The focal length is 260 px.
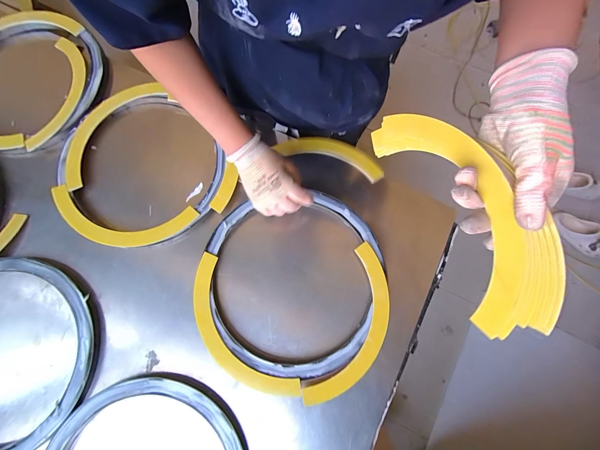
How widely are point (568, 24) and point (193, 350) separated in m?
0.640

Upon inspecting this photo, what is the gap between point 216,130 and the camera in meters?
0.396

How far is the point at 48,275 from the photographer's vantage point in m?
0.494

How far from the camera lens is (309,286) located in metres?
0.495

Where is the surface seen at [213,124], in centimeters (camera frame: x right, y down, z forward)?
(-12.7, -14.8, 38.9)

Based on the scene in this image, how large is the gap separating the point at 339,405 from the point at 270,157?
433 mm

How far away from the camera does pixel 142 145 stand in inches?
22.09

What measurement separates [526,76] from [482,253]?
1.157 meters

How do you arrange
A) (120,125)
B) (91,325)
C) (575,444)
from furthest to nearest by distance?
(575,444)
(120,125)
(91,325)

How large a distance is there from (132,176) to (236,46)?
0.345 metres

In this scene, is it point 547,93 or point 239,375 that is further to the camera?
point 239,375

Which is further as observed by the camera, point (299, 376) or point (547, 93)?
point (299, 376)

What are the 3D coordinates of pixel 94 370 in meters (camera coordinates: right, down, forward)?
(-0.361, 0.254, 0.462)

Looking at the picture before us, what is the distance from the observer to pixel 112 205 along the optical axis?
0.524 m

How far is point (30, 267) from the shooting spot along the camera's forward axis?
49.8 cm

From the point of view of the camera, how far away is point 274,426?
447mm

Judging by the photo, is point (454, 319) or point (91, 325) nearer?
point (91, 325)

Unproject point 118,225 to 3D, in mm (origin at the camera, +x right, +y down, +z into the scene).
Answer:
(-351, 0, 508)

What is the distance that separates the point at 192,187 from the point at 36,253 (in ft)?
1.062

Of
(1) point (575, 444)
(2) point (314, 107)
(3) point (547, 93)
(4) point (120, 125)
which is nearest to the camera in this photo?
(3) point (547, 93)

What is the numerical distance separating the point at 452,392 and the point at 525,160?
1338mm

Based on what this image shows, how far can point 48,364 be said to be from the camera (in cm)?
47.2

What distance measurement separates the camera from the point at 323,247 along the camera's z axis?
513 millimetres
